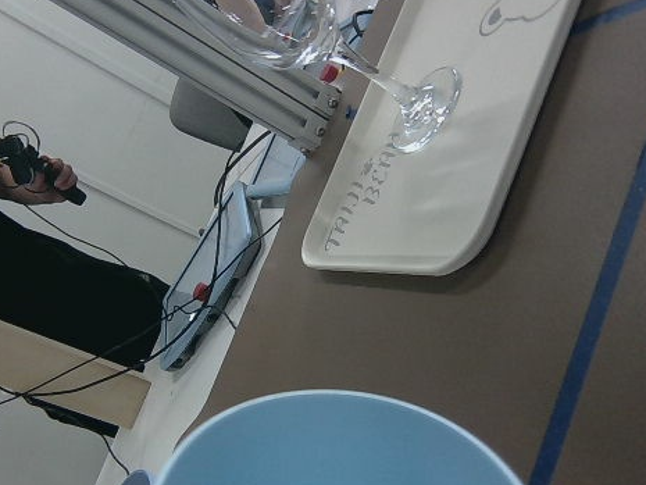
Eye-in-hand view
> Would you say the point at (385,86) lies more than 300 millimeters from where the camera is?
Yes
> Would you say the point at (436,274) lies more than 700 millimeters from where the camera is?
No
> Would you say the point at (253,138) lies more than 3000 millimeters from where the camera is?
No
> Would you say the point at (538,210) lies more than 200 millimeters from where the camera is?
Yes
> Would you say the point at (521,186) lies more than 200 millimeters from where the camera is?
Yes
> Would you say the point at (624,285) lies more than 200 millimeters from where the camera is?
Yes
